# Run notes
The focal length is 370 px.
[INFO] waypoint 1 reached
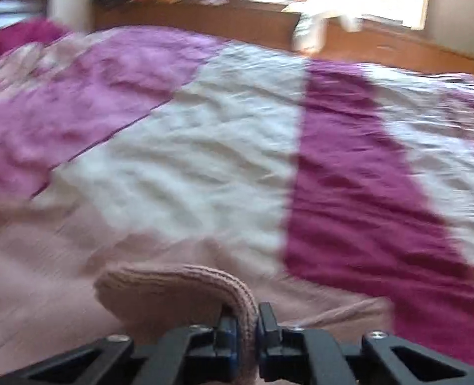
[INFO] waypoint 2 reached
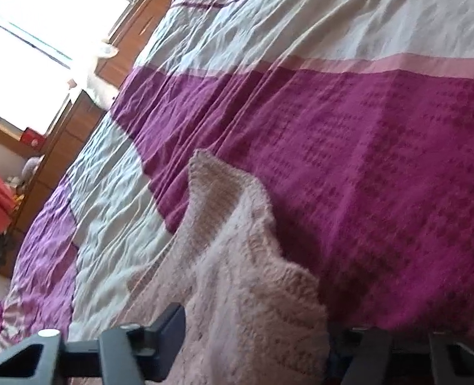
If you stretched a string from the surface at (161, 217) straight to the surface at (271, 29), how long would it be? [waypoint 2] 24.6 centimeters
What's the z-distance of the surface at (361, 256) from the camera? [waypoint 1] 31.5 centimeters
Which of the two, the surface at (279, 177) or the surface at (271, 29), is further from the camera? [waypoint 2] the surface at (271, 29)
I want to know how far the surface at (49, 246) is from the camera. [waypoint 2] 106.1 centimeters
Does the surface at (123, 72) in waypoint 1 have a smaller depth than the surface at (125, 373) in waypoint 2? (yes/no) no
